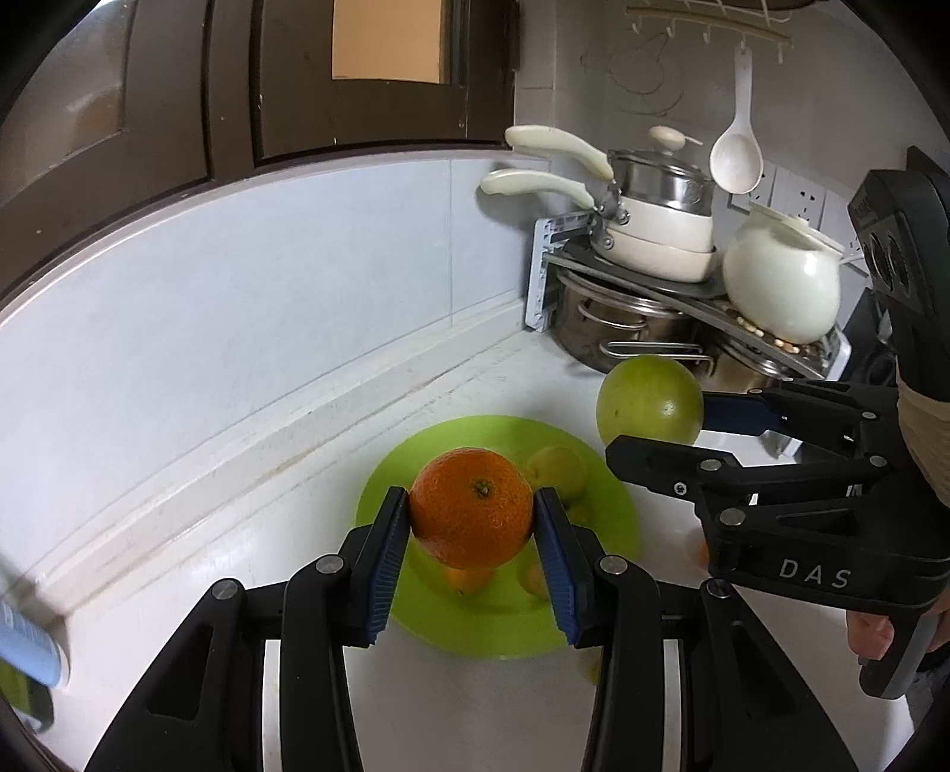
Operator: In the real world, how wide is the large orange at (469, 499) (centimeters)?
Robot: ~3.7 centimeters
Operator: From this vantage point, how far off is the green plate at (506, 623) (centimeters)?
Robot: ~20.9 centimeters
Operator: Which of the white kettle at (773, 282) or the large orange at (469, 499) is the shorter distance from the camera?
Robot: The large orange
